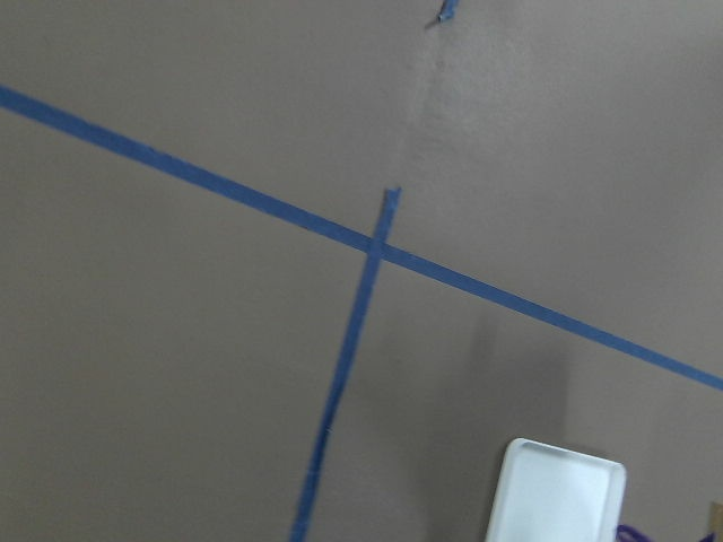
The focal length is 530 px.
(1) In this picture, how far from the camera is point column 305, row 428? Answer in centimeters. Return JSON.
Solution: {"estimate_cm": 30}
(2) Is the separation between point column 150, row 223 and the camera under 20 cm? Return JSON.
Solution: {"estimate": false}
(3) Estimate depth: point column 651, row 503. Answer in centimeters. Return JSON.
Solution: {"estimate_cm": 41}
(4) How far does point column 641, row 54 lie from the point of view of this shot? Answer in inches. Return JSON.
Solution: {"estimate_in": 17}
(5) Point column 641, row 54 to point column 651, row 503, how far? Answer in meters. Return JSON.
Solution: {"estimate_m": 0.36}
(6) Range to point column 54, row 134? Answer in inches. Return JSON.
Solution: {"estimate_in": 10}
